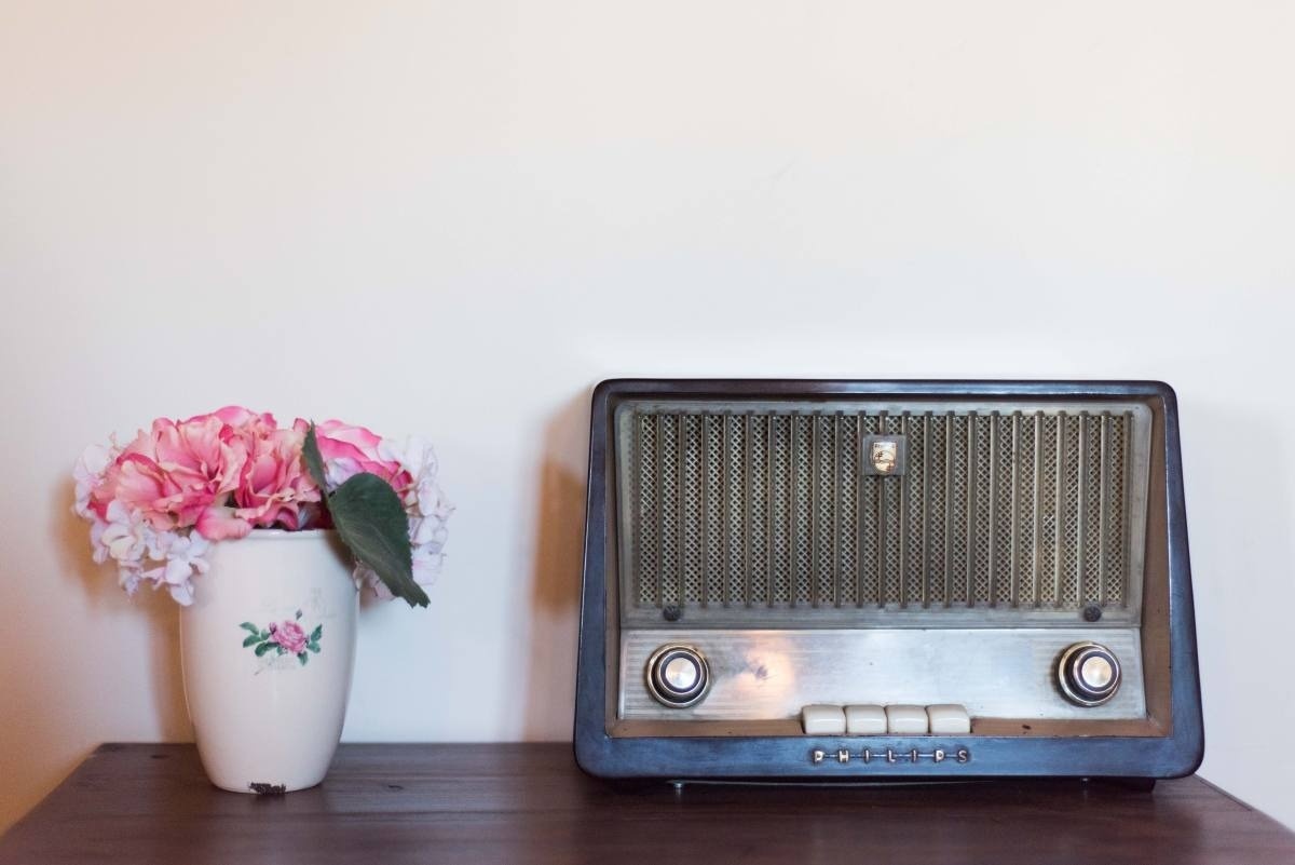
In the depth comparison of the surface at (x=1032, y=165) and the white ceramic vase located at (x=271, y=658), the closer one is the white ceramic vase located at (x=271, y=658).
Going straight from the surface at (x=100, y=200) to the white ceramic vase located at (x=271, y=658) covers 0.4 m.
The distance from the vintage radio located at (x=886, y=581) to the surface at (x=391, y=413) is 0.4 m.
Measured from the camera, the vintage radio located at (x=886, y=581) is 1.2 m away.
